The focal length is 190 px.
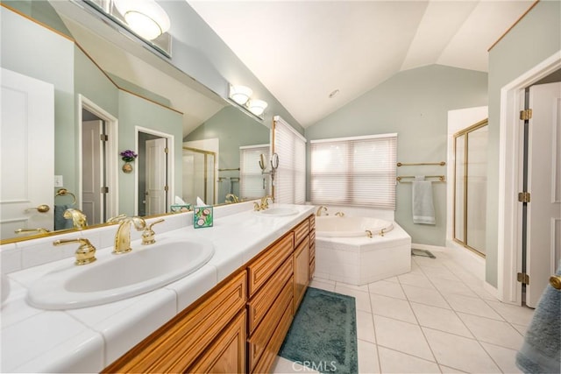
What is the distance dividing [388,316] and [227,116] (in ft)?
7.06

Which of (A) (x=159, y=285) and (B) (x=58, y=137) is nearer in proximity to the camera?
(A) (x=159, y=285)

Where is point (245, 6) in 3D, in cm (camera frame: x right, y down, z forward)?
(-24, -124, 132)

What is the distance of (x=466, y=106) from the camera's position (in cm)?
286

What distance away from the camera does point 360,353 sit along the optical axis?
4.19ft

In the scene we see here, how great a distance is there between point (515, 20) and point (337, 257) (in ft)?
8.91

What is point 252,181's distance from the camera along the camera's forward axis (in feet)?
6.61

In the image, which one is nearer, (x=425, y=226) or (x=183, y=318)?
(x=183, y=318)

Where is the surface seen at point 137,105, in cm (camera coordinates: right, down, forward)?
(-71, -40, 95)

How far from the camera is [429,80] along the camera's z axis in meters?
3.04

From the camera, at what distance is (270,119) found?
2.35 m

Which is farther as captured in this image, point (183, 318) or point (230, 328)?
point (230, 328)

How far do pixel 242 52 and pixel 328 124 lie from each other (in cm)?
224

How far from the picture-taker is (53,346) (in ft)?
1.03

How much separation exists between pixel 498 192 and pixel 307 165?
8.18ft

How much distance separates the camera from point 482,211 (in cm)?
242

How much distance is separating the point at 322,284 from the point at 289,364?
1001mm

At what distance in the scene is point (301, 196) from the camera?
3535 millimetres

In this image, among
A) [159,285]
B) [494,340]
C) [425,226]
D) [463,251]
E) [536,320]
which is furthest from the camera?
[425,226]

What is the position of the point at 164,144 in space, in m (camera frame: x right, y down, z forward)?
(-0.66, -0.24, 1.09)

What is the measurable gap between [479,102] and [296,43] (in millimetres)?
2930

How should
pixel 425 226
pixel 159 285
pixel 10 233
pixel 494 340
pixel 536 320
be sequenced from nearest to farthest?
pixel 159 285, pixel 10 233, pixel 536 320, pixel 494 340, pixel 425 226

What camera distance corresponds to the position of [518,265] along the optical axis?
1696 millimetres
